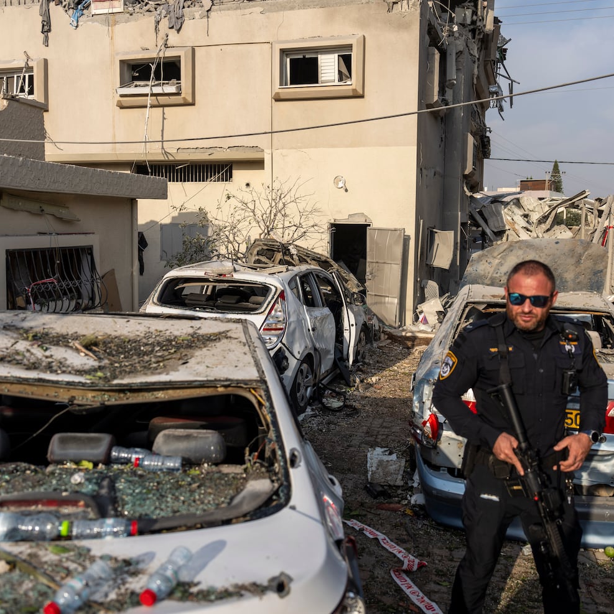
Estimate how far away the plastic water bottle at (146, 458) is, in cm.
274.6
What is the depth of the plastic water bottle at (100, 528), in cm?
210.5
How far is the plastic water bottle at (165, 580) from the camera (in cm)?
182.4
